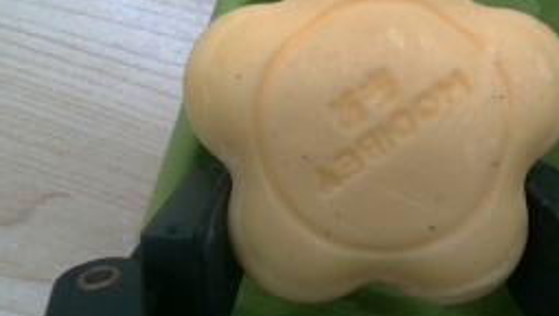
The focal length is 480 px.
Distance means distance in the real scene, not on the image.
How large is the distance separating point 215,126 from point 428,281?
0.135ft

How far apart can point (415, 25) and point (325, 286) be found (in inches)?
1.64

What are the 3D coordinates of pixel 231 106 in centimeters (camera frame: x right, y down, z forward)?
(-0.7, -0.8, 7.3)

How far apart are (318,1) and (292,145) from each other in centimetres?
2.2

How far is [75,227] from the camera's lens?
143 mm

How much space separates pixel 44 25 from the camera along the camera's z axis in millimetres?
145

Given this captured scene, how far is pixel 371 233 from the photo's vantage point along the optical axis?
71 mm

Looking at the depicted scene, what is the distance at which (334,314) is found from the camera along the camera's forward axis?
0.129 m

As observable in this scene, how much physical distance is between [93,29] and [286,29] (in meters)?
0.090

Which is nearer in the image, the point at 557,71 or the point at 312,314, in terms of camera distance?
the point at 557,71

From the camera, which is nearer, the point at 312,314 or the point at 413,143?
the point at 413,143

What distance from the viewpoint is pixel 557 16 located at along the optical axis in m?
0.121

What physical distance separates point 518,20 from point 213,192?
2.21 inches

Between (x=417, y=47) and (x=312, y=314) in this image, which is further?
(x=312, y=314)

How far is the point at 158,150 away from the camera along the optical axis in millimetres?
141

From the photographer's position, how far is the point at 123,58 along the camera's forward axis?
14.2cm

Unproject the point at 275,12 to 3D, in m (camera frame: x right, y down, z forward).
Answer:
(0.000, -0.022, 0.075)

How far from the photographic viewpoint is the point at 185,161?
0.092m

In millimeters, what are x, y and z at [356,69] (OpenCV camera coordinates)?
(11, -13, 67)

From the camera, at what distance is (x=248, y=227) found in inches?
3.04

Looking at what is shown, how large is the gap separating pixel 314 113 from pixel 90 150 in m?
0.093
